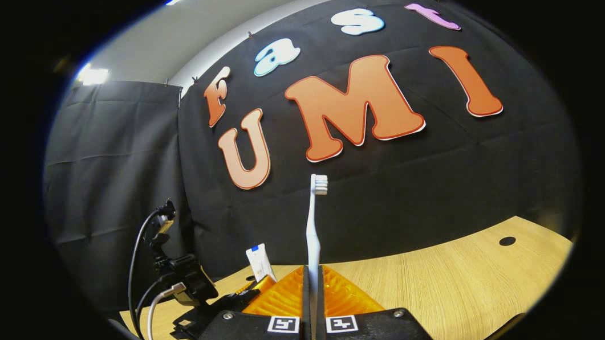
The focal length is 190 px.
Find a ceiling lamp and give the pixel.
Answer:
(93, 76)

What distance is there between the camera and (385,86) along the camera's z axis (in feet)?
1.44

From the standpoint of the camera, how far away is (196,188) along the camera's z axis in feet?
2.66

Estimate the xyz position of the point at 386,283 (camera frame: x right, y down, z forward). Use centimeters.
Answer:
(20.9, 31.9, 33.5)

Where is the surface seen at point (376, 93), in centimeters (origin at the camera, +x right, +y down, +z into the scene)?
(20.7, -25.5, 45.2)

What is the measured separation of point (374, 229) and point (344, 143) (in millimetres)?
313

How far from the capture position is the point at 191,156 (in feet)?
2.78

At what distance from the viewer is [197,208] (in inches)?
30.89

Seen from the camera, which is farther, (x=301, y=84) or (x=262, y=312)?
(x=301, y=84)

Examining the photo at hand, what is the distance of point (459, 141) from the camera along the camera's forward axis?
35.3cm

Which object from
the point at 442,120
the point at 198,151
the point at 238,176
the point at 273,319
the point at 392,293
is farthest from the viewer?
the point at 198,151

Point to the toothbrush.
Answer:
(314, 228)

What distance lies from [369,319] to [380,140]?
48.8 centimetres

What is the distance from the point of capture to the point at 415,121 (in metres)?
0.41

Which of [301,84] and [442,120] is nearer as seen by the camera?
[442,120]

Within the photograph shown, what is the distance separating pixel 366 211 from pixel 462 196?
30.7cm

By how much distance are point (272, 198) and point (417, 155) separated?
0.52 metres

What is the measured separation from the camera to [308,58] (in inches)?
21.92

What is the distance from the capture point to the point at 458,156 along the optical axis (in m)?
0.36
